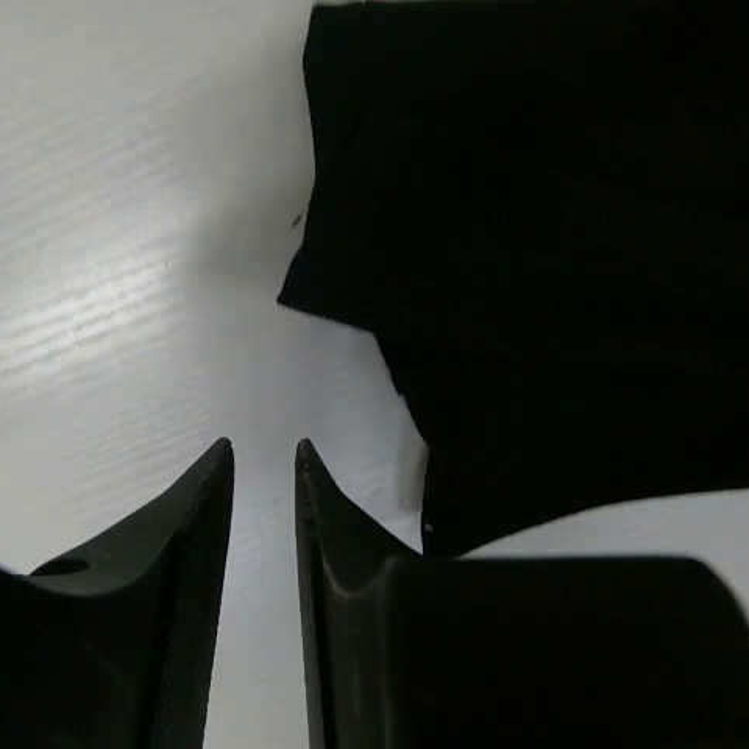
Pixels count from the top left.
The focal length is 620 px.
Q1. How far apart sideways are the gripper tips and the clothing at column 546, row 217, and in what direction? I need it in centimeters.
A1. Right: 9.0 cm.

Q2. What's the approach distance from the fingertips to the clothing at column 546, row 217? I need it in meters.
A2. About 0.086 m.

